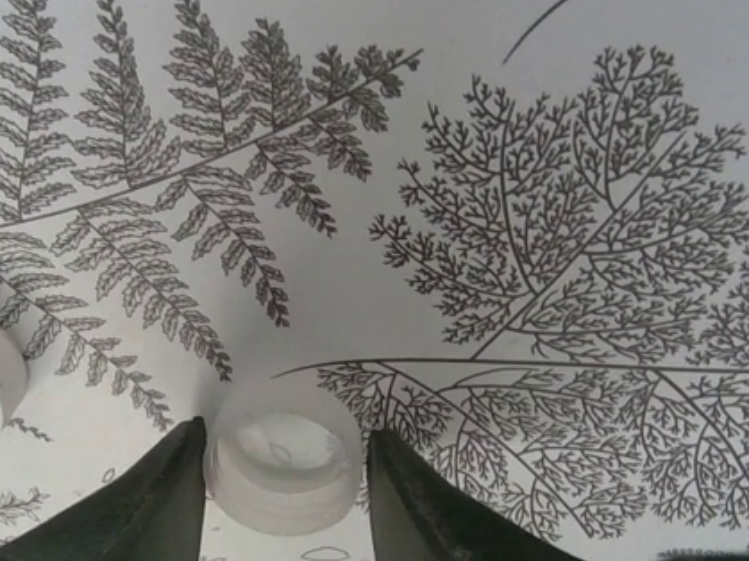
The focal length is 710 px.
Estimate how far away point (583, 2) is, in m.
0.105
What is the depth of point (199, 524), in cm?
13.3
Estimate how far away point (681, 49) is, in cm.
10.7
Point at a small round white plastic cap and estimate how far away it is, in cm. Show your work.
Pixel: (285, 445)
Edge pixels: (282, 383), (282, 535)
Span in pixels = 535 - 383 = 152 px
Actual span ≈ 3.3 cm
Depth = focal length · actual span / span in pixels = 710 · 3.3 / 152 = 15.4 cm
